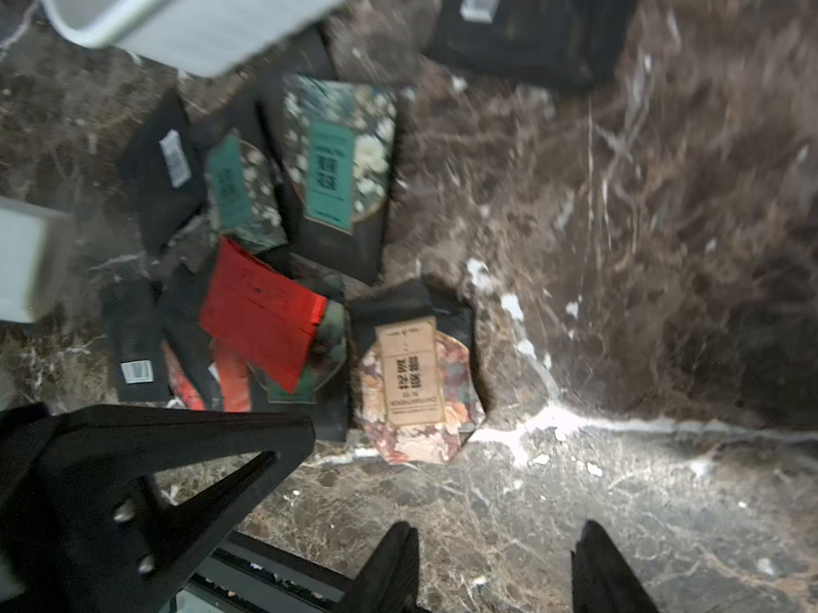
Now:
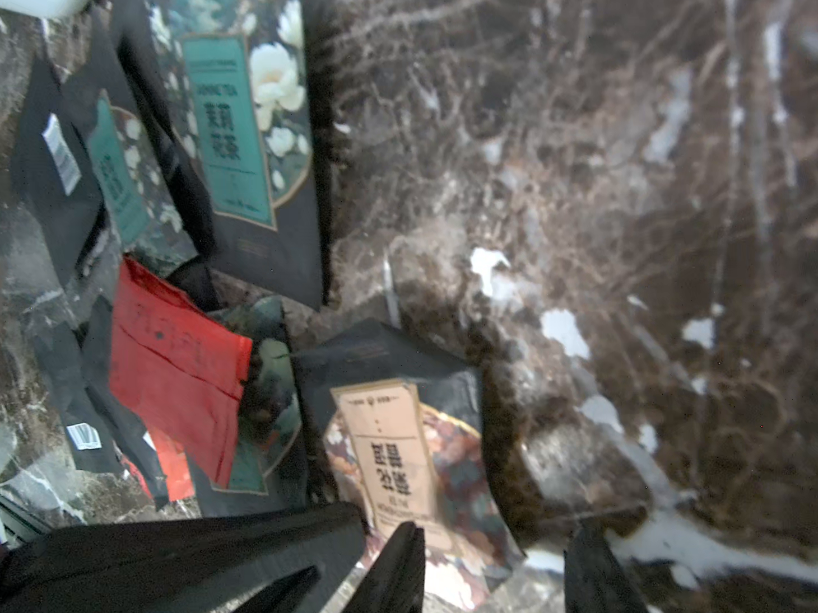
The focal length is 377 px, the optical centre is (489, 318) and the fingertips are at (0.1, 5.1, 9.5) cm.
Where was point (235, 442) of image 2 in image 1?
[303, 363]
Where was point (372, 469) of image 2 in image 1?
[393, 377]
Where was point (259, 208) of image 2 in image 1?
[341, 220]
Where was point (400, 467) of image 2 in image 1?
[417, 370]
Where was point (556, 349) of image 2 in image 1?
[507, 314]
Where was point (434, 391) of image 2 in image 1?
[447, 322]
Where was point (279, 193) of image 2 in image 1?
[358, 214]
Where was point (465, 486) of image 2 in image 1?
[456, 376]
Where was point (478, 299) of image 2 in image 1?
[469, 286]
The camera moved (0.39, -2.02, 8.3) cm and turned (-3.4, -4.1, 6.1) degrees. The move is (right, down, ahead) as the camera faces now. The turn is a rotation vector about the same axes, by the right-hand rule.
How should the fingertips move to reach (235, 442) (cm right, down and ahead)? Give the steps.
Same point in image 1: (303, 363)
Lens distortion: small
With the camera's turn undone = (303, 363) rotated by (3.4, 4.1, -6.1) degrees = (341, 357)
Shift in x = 341 − 235 = 106 px
Pixels from centre = 341 − 489 = -148 px
Depth = (focal length × move right − pixels from centre × move ahead) ÷ shift = (377 × 0.39 − (-148) × 8.3) ÷ 106 = (147.03 − (-1228.4)) ÷ 106 = 1375.43 ÷ 106 = 13.0 cm
Right of the camera ≈ -8.8 cm
Down from the camera ≈ 4.0 cm
Offset = (right, down, depth) − fingertips = (-8.8, 4.0, 13.0) − (0.1, 5.1, 9.5) = (-8.9, -1.1, 3.5) cm
Would closing now pinch that exact spot? no
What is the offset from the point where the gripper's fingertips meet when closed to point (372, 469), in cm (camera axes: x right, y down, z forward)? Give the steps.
Same point in image 1: (393, 377)
Lens distortion: small
With the camera's turn undone = (393, 377) rotated by (3.4, 4.1, -6.1) degrees = (427, 362)
Shift in y = 362 − 469 = -107 px
Pixels from centre = 362 − 318 = 44 px
Depth = (focal length × move down − pixels from centre × move ahead) ÷ shift = (377 × (-2.02) − 44 × 8.3) ÷ (-107) = (-761.54 − 365.2) ÷ (-107) = -1126.74 ÷ (-107) = 10.5 cm
Right of the camera ≈ -3.3 cm
Down from the camera ≈ 4.0 cm
Offset = (right, down, depth) − fingertips = (-3.3, 4.0, 10.5) − (0.1, 5.1, 9.5) = (-3.4, -1.1, 1.0) cm
Would closing now pinch that exact spot? maybe
